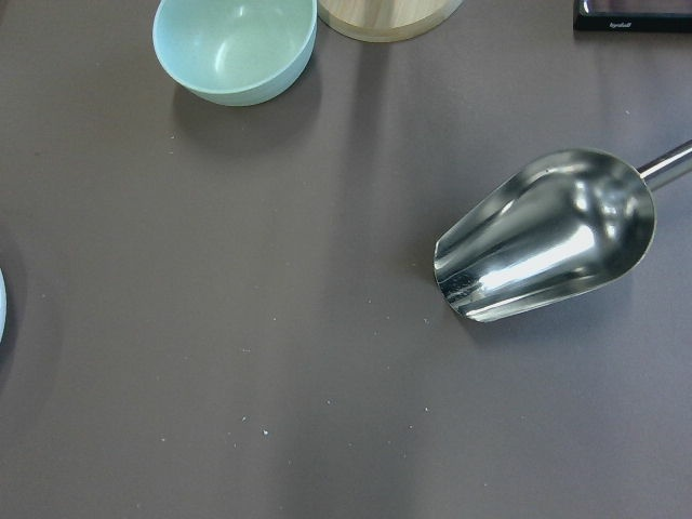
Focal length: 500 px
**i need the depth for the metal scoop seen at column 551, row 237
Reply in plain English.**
34.7 cm.

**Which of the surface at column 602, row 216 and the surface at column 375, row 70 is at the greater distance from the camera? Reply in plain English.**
The surface at column 375, row 70 sits farther back.

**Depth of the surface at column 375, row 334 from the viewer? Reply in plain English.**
I'd estimate 37.5 cm.

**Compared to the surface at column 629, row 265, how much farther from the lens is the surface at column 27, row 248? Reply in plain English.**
Looks like 10.9 cm.

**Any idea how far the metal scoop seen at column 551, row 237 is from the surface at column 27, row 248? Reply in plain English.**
Around 43.0 cm, point to point.

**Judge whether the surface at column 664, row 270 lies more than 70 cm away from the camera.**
no

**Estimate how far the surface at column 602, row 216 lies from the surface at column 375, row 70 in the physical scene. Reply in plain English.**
Estimated: 21.8 cm.

